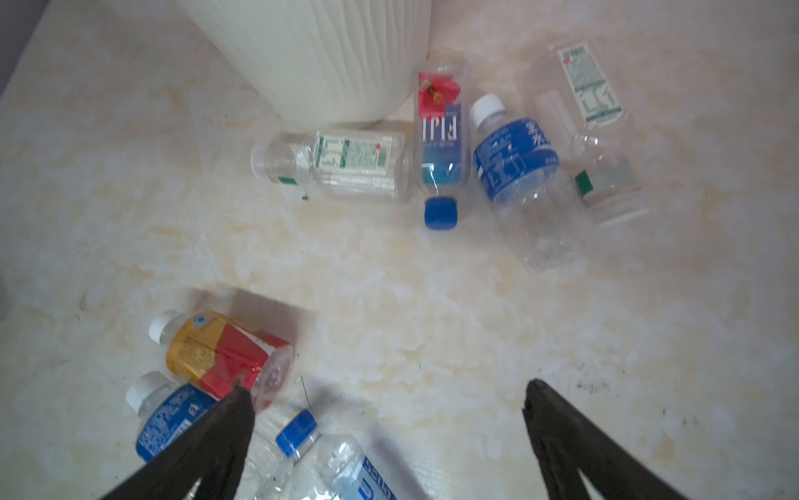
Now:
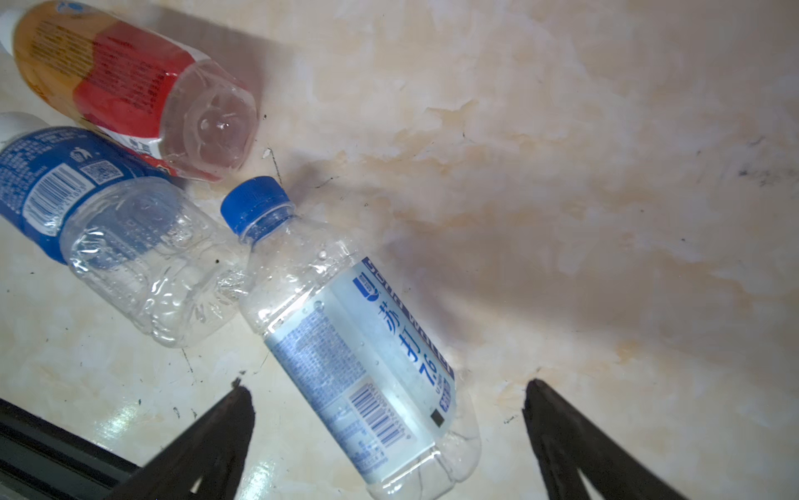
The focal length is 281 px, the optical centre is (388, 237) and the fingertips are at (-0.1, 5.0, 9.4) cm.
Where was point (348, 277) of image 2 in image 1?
[355, 487]
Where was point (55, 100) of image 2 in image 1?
[181, 374]
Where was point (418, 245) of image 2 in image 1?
[398, 441]
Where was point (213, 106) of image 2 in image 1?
[272, 369]
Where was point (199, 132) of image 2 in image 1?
[264, 387]
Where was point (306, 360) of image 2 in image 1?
out of view
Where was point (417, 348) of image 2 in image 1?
out of view
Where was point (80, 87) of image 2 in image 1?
[204, 375]
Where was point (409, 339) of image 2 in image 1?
out of view
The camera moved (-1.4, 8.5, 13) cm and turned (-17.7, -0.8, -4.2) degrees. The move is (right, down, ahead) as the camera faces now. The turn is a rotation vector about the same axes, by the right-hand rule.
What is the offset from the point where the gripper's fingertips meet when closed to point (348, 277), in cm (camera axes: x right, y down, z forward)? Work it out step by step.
Match in image 1: (355, 487)
Lens distortion: small, but non-square pixels can throw off triangulation
Depth ≈ 12.7 cm
Right of the camera = (x − centre x) × depth / focal length = (348 − 388) × 12.7 / 281 = -1.8 cm
Down from the camera = (y − centre y) × depth / focal length = (277 − 237) × 12.7 / 281 = 1.8 cm
Offset = (right, down, depth) − fingertips = (-1.8, 1.8, 12.7) − (-0.1, 5.0, 9.4) = (-1.7, -3.2, 3.3) cm
Between the fingers? no
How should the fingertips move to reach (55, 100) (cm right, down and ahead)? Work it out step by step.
Match in image 1: (181, 374)
Lens distortion: small, but non-square pixels can throw off triangulation
Depth ≈ 14.2 cm
Right of the camera ≈ -16.9 cm
Down from the camera ≈ -6.5 cm
Offset = (right, down, depth) − fingertips = (-16.9, -6.5, 14.2) − (-0.1, 5.0, 9.4) = (-16.8, -11.5, 4.8) cm
Between the fingers? no
